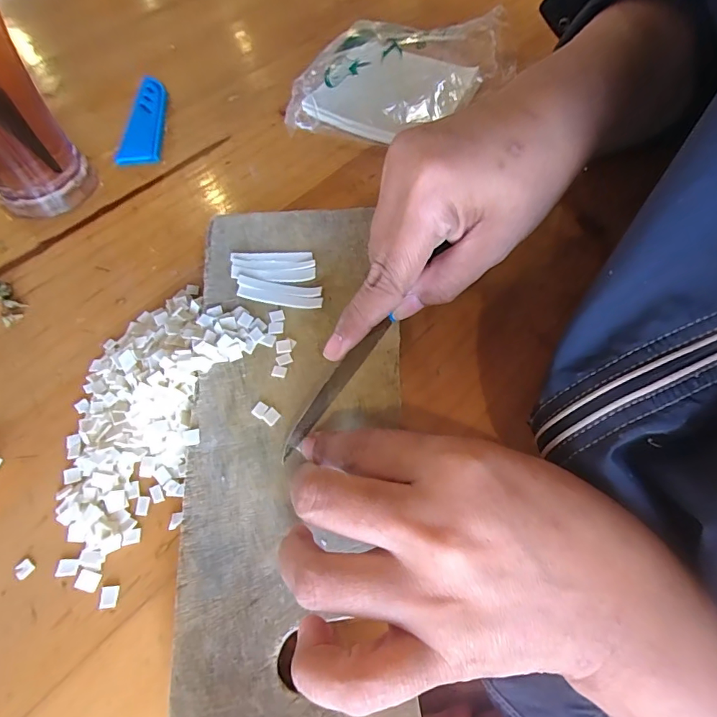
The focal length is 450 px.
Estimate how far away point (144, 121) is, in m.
0.315
